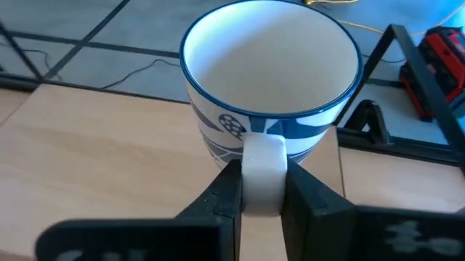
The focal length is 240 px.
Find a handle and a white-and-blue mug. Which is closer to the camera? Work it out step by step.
Handle: pixel (264, 155), depth ≈ 9.0 cm
White-and-blue mug: pixel (272, 58), depth ≈ 14.6 cm
Comparison: 9.0 < 14.6
Answer: handle
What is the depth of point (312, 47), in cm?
13.3
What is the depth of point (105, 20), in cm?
209.4
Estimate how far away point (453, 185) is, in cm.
29.9
